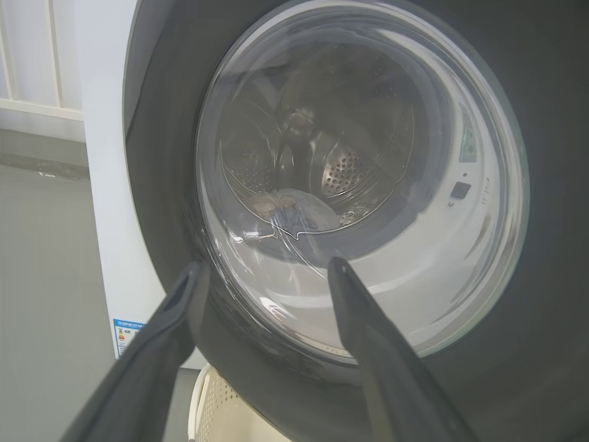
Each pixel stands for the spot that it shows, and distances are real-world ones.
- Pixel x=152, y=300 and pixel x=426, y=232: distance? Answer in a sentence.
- The estimated distance from pixel x=426, y=232 to pixel x=152, y=300 is 16.6in.
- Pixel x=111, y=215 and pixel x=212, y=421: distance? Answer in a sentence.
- The estimated distance from pixel x=212, y=421 to pixel x=111, y=215 is 14.1in.
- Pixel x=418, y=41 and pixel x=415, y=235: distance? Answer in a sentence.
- The estimated distance from pixel x=415, y=235 to pixel x=418, y=41 is 9.8in.
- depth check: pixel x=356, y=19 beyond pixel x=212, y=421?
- No
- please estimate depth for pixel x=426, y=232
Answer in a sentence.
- From the lens, pixel x=426, y=232 is about 17.1in away.
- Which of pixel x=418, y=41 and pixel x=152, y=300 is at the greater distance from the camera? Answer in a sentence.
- Measured from the camera, the farther of pixel x=418, y=41 and pixel x=152, y=300 is pixel x=152, y=300.
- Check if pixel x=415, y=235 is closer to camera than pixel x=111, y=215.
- No
